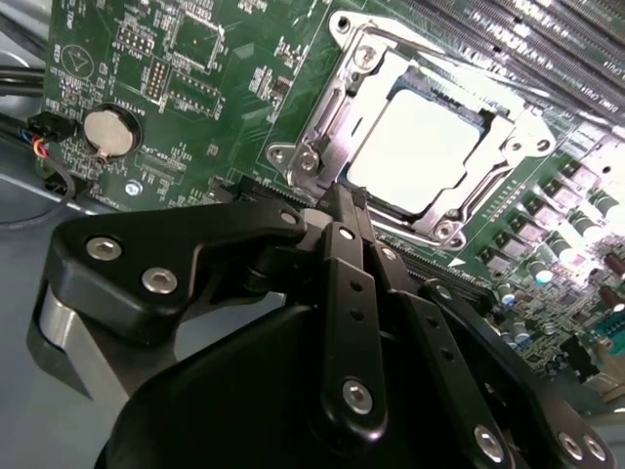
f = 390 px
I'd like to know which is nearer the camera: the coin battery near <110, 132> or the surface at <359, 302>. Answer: surface at <359, 302>
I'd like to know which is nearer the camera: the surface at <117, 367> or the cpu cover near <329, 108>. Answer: surface at <117, 367>
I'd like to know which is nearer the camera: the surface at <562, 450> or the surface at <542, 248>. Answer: surface at <562, 450>
